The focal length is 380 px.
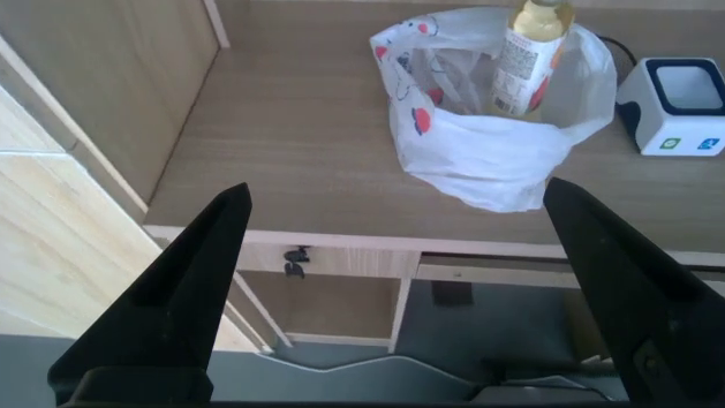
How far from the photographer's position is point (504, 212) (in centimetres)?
42.0

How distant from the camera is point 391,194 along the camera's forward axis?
43.4cm

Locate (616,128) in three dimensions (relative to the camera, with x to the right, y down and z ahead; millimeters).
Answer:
(332, -99, 498)

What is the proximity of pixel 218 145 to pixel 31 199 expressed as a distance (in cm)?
19.9

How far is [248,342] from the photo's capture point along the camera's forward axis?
2.840 feet

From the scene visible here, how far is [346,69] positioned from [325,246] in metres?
0.272

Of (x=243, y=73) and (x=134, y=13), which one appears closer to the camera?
(x=134, y=13)

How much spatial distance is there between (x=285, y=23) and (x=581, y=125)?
18.87 inches

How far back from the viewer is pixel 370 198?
43.0 cm

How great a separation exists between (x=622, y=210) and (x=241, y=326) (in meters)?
0.693

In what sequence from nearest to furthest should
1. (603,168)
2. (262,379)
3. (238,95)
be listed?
1. (603,168)
2. (238,95)
3. (262,379)

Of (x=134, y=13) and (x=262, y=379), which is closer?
(x=134, y=13)

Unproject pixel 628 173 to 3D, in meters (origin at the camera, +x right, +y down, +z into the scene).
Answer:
(0.319, -0.036, 0.455)

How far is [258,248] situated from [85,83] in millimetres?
233

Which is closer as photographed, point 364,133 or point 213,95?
point 364,133

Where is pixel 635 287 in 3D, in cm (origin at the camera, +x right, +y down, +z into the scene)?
(6.3, 1.9, 8.7)

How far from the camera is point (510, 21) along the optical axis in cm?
41.7

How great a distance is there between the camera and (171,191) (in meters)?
0.440

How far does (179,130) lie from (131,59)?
0.110 metres

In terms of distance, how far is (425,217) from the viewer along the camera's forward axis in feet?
1.365

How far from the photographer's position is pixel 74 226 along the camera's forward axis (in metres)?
0.443

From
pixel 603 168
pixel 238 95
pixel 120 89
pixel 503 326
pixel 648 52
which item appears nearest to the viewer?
pixel 120 89

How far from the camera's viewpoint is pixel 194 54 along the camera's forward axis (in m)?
0.521
